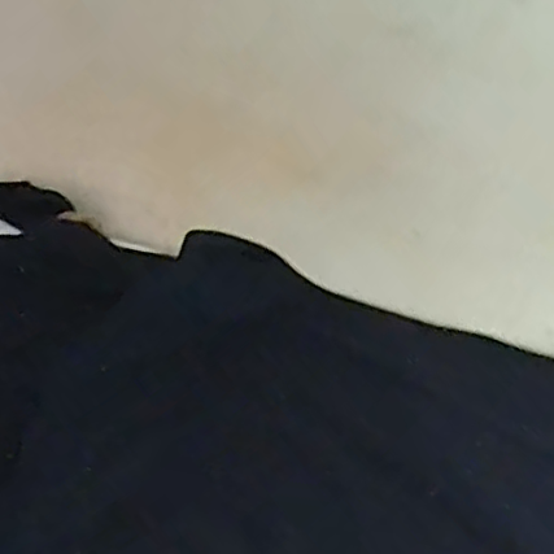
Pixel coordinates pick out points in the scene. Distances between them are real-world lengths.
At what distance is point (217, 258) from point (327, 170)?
0.401 m

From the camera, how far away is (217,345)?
1.132 meters

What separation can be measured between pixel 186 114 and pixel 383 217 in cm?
42.0

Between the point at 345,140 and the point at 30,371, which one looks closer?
the point at 30,371

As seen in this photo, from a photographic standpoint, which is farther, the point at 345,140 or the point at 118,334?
the point at 345,140

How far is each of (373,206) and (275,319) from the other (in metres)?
0.364

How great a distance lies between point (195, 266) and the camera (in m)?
1.144

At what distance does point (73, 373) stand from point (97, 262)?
0.849 ft

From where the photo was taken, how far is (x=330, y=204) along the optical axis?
145.2 cm

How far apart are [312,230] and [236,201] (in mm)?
311

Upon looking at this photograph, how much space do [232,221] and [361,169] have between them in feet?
1.460

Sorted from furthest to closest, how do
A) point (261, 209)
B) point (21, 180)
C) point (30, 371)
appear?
1. point (261, 209)
2. point (21, 180)
3. point (30, 371)

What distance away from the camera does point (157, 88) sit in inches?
54.68

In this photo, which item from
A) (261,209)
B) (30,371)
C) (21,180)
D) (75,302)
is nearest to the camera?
(30,371)

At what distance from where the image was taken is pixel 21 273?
4.104 feet

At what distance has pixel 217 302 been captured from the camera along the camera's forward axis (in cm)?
114.1

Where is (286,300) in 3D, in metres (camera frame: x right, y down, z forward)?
(0.014, 0.034, 1.147)

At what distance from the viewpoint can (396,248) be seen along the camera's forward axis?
1.392 m

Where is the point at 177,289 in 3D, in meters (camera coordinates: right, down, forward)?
(-0.141, 0.018, 1.135)

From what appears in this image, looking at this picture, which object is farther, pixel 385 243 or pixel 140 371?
pixel 385 243

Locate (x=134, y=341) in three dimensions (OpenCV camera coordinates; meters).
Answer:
(-0.198, 0.090, 1.115)

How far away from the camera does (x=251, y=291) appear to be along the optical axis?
115.1 cm

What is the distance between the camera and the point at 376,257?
1413 millimetres
